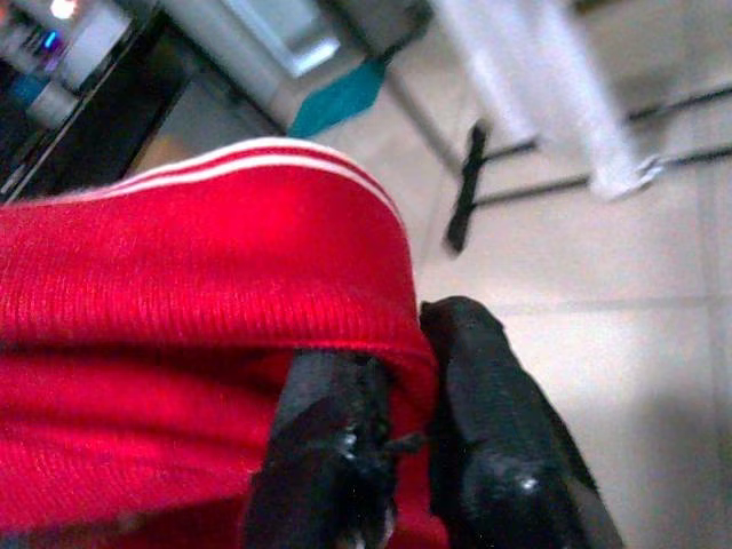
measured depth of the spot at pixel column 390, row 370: 2.5 in
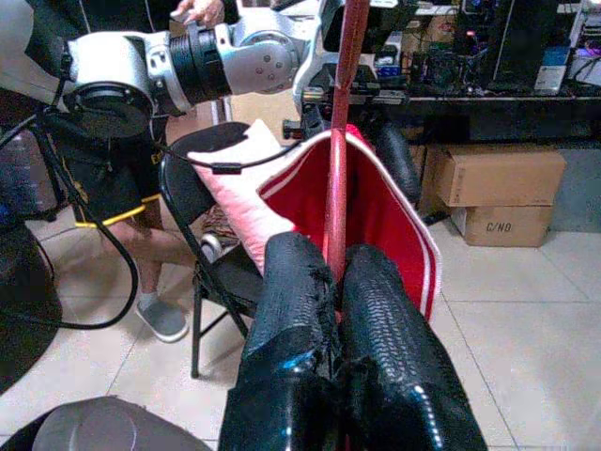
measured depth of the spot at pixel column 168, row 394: 40.5 in
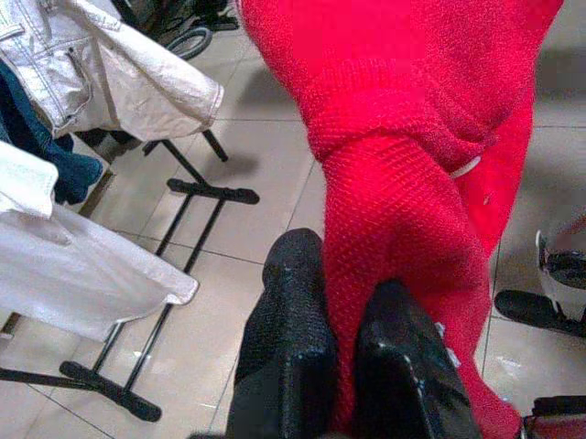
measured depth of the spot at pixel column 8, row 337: 48.2 in
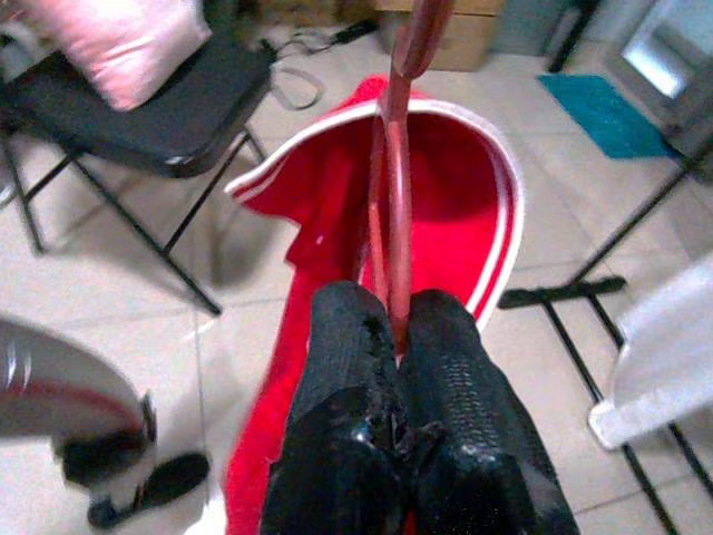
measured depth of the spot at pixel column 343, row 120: 4.8 in
